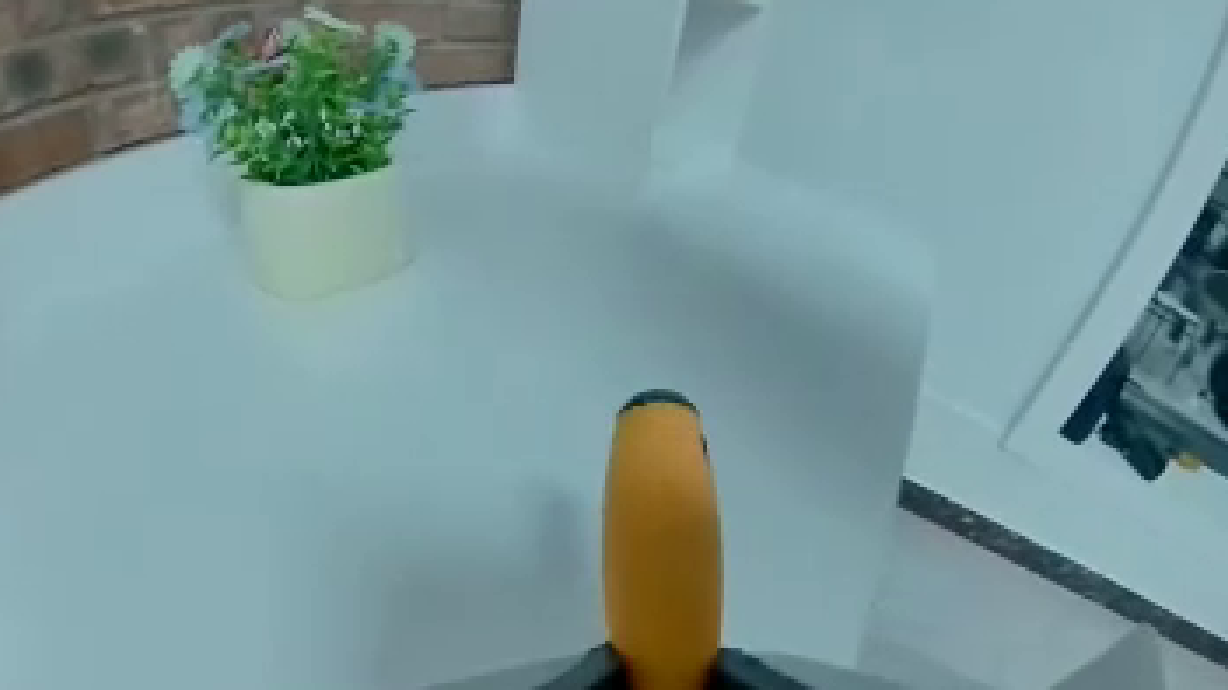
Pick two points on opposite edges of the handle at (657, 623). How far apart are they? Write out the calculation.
True span ~ 2.2 cm
Opposite edges: (607, 623), (722, 623)
Span in the image = 722 - 607 = 115 px
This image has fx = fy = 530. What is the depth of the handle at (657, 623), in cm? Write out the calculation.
Distance from the camera = focal length * true span / span in the image = 530 * 2.2 / 115 = 10.1 cm
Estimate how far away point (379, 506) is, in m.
0.218
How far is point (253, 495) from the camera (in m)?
0.204
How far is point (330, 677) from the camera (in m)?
0.158
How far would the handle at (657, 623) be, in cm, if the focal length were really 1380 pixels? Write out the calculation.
Distance from the camera = focal length * true span / span in the image = 1380 * 2.2 / 115 = 26.4 cm
